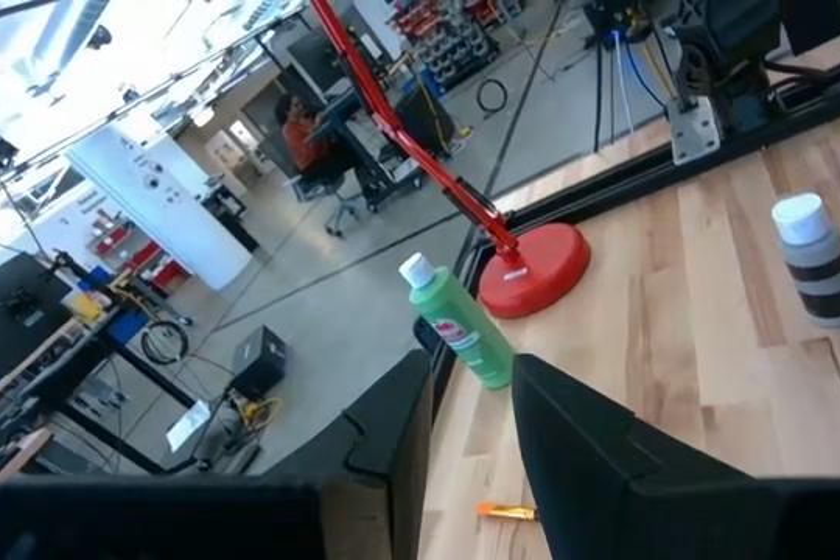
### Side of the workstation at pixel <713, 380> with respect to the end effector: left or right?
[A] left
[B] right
B

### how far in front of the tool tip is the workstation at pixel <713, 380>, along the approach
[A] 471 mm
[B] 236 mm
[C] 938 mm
B

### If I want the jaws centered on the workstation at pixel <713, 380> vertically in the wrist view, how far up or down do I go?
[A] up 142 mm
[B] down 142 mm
B

